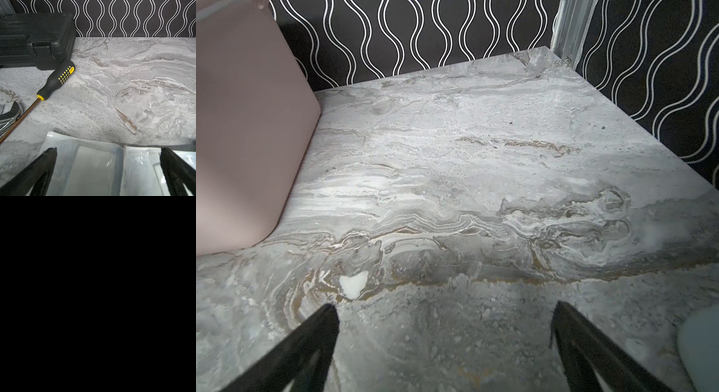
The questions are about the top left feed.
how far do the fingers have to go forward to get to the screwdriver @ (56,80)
Around 13.2 cm
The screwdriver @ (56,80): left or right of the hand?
Left
